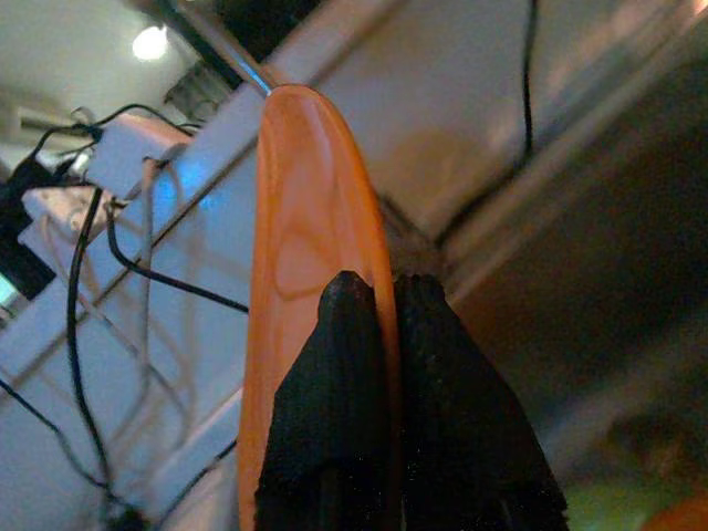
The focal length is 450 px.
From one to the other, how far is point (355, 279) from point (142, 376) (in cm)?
41.0

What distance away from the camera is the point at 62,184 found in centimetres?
40.9

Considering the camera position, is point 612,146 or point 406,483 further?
point 612,146

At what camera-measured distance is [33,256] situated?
0.44 metres

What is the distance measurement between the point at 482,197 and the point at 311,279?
301 millimetres

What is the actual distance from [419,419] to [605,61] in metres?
0.47

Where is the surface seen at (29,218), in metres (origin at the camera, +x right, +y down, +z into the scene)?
(-0.315, -0.041, 0.424)

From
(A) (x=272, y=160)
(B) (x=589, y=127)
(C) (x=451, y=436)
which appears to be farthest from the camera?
(B) (x=589, y=127)

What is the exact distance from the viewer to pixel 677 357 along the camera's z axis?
34.9cm

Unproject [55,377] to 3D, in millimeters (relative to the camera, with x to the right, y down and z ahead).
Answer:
(-280, 109, 410)

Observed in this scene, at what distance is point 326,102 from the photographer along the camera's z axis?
133mm

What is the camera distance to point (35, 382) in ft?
1.34

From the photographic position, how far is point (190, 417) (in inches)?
17.59

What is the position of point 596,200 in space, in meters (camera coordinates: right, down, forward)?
(0.189, -0.047, 0.342)

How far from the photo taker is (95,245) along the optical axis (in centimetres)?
38.3

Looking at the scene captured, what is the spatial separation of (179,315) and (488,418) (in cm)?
40.2

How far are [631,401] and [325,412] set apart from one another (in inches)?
15.19

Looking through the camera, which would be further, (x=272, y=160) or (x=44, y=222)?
(x=44, y=222)

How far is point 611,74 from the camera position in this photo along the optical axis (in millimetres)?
415

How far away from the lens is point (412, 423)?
0.224ft

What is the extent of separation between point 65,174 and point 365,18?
31.6cm

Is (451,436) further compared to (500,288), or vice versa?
(500,288)

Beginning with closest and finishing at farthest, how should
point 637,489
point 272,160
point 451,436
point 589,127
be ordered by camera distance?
1. point 451,436
2. point 272,160
3. point 637,489
4. point 589,127
